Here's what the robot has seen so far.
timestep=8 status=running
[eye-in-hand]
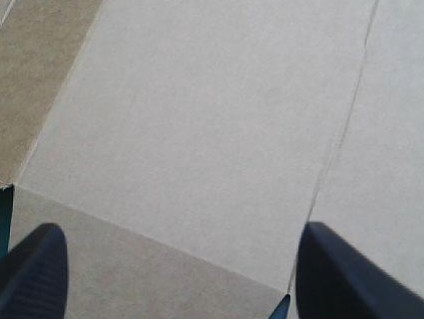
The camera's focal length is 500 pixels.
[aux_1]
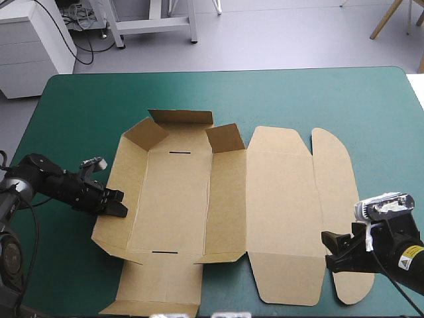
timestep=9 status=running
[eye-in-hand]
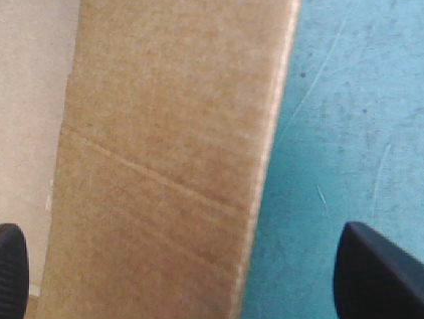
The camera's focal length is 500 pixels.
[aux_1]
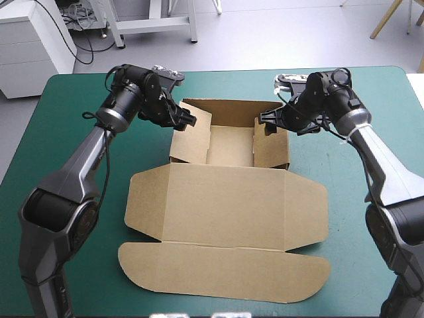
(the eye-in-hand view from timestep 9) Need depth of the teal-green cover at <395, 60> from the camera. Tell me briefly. Around 225 millimeters.
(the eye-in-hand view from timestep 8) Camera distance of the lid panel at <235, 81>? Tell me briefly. Maybe 343 millimeters.
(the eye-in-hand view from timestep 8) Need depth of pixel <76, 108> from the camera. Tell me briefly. About 348 millimeters from the camera.
